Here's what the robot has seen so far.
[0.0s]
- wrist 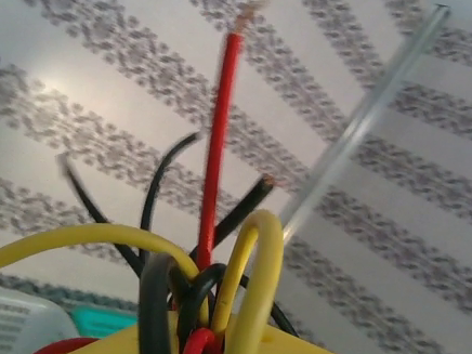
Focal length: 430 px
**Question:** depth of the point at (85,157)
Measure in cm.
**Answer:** 58.8 cm

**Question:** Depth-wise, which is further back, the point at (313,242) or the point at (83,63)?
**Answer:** The point at (313,242)

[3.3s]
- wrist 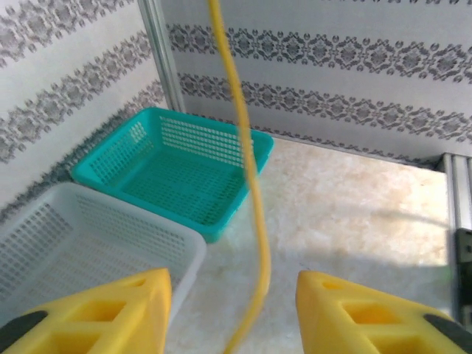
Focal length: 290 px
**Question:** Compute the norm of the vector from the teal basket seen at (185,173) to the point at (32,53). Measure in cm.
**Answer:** 36.9 cm

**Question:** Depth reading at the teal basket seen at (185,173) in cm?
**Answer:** 68.7 cm

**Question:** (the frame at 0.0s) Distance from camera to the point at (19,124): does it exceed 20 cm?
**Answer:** Yes

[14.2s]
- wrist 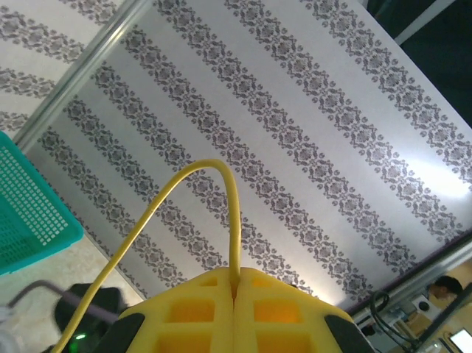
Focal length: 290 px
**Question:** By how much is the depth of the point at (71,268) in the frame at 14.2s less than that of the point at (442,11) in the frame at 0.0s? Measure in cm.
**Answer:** 20.0 cm

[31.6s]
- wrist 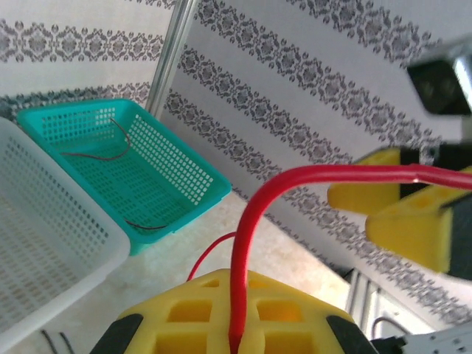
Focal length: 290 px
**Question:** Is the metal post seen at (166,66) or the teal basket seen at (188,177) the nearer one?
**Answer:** The teal basket

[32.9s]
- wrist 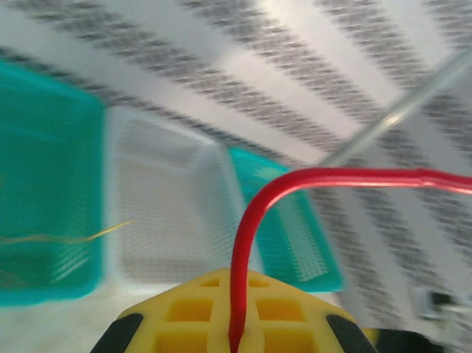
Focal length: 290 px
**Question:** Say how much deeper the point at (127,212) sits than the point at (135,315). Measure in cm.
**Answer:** 45.9 cm

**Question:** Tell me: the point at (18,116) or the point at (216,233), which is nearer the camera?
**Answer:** The point at (18,116)

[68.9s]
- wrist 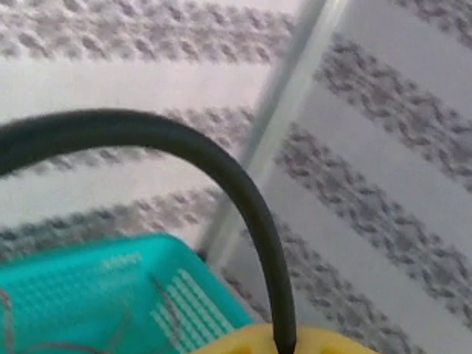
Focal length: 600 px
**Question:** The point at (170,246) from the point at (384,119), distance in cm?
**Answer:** 29.4 cm

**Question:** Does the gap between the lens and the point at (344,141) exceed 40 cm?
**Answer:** Yes

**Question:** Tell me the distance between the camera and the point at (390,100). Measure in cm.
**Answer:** 69.8 cm

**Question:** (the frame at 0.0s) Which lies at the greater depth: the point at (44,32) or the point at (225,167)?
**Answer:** The point at (225,167)

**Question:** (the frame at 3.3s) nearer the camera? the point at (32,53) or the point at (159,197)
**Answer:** The point at (32,53)

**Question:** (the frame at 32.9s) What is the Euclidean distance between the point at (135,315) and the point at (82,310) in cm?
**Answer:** 40.7 cm

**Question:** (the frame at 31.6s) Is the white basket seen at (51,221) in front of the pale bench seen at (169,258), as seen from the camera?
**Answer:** Yes

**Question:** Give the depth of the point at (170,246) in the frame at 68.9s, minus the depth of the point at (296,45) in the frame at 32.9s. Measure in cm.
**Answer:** 13.2 cm

